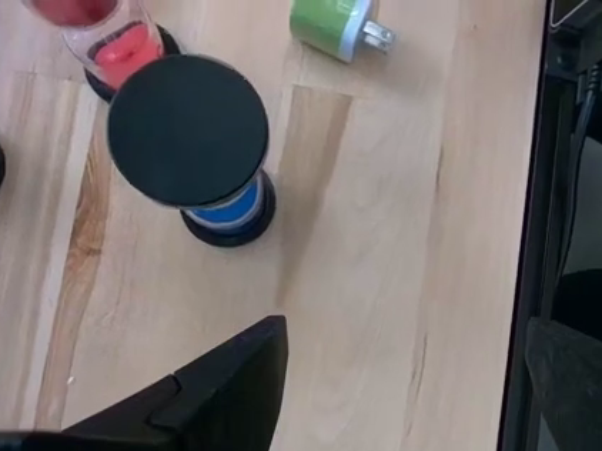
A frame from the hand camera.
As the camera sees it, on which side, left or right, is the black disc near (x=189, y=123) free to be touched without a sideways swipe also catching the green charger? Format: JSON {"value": "left"}
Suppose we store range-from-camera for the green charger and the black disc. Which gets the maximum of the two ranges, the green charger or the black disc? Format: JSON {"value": "the green charger"}
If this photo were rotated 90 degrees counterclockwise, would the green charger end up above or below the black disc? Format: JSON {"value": "above"}
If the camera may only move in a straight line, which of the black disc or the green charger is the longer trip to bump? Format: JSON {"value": "the green charger"}
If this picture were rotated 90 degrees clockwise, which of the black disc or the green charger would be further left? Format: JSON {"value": "the black disc"}
